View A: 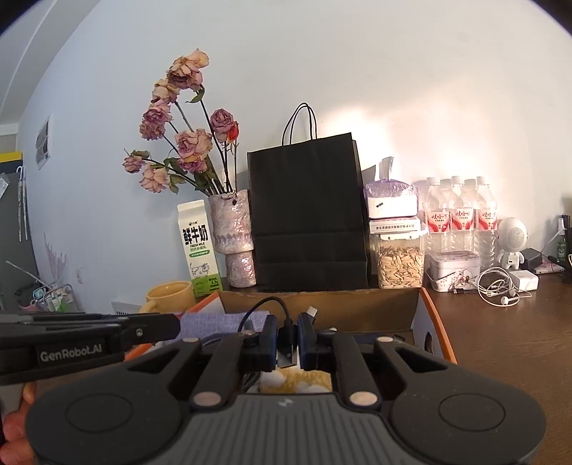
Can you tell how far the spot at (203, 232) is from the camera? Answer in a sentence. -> The spot at (203, 232) sits 61.2cm from the camera.
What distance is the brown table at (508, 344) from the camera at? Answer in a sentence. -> From where the picture was taken, the brown table at (508, 344) is about 25.5cm away.
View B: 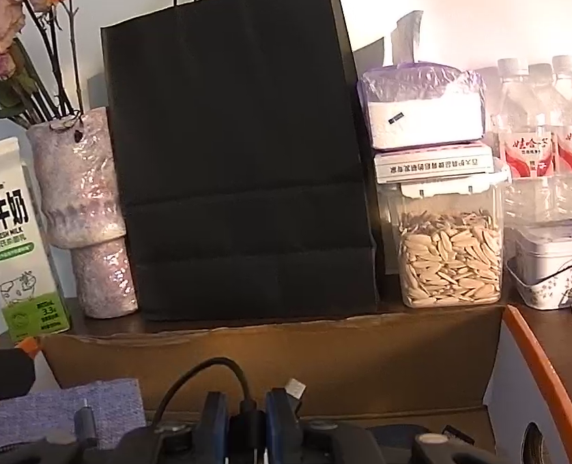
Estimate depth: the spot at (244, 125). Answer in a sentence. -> In camera coordinates, the spot at (244, 125) has a depth of 47.0cm.
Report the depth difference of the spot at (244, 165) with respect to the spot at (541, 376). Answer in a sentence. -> With the spot at (541, 376) set to zero depth, the spot at (244, 165) sits at 27.9cm.
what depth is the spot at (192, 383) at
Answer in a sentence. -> Measured from the camera, the spot at (192, 383) is 31.7cm away.
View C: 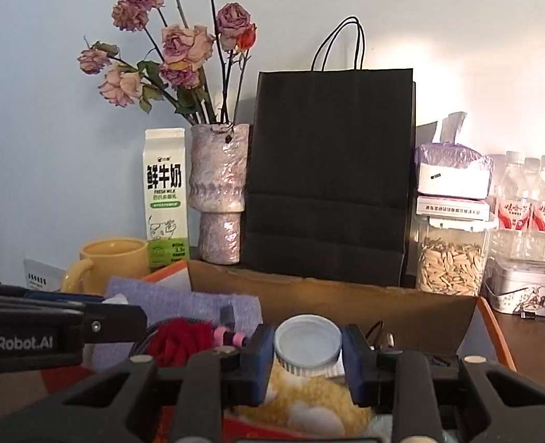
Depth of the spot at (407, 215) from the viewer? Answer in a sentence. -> The depth of the spot at (407, 215) is 51.2cm.
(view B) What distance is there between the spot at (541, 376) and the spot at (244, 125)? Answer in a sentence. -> The spot at (541, 376) and the spot at (244, 125) sit about 35.1cm from each other.
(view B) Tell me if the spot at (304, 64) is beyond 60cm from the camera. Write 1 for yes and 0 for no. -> 0
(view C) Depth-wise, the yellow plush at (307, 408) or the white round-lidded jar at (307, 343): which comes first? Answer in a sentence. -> In the comparison between the yellow plush at (307, 408) and the white round-lidded jar at (307, 343), the closer to the camera is the white round-lidded jar.
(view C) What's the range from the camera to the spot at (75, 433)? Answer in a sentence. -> Relative to the camera, the spot at (75, 433) sits at a depth of 5.4cm.
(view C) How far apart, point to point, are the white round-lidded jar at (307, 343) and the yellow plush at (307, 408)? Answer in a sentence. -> Between the white round-lidded jar at (307, 343) and the yellow plush at (307, 408), the distance is 10.1cm.
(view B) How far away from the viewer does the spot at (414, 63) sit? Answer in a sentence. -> From where the picture was taken, the spot at (414, 63) is about 39.8cm away.
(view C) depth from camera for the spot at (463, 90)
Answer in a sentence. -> From the lens, the spot at (463, 90) is about 54.9cm away.
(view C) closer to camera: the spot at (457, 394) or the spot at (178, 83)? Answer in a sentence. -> Of the two, the spot at (457, 394) and the spot at (178, 83), the one nearest the camera is the spot at (457, 394).
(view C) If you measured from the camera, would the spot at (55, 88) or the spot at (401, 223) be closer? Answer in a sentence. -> When the spot at (55, 88) and the spot at (401, 223) are compared by distance to the camera, the closer is the spot at (401, 223).
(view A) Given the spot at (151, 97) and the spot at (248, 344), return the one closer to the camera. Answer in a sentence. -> Of the spot at (151, 97) and the spot at (248, 344), the camera is closer to the spot at (248, 344).
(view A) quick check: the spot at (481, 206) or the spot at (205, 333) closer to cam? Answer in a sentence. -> In the depth comparison of the spot at (481, 206) and the spot at (205, 333), the closer one is the spot at (205, 333).
